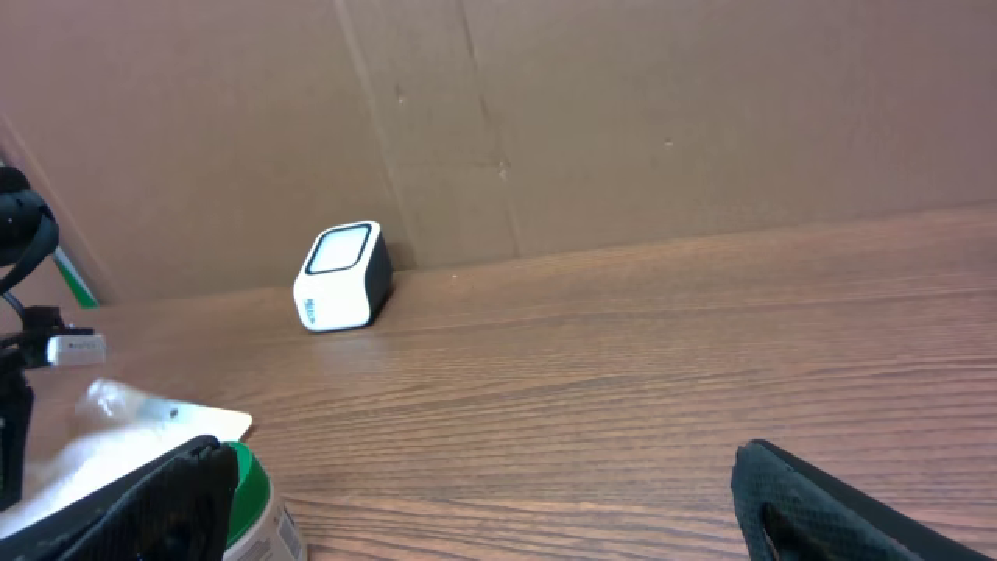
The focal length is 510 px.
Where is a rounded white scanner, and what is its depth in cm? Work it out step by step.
Location: (345, 278)
Opposite edges: (293, 286), (391, 268)
Span in pixels = sqrt((391 - 293)^2 + (286 - 268)^2) = 100 px
Actual span ≈ 11.8 cm
Distance = focal length * actual span / span in pixels = 510 * 11.8 / 100 = 60.2 cm
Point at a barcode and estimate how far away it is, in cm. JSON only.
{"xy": [288, 535], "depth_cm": 28.9}
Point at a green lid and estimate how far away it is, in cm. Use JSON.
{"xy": [251, 497], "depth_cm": 26.3}
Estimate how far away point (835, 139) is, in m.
0.52
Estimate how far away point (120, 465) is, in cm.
43.8
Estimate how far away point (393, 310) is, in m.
0.60
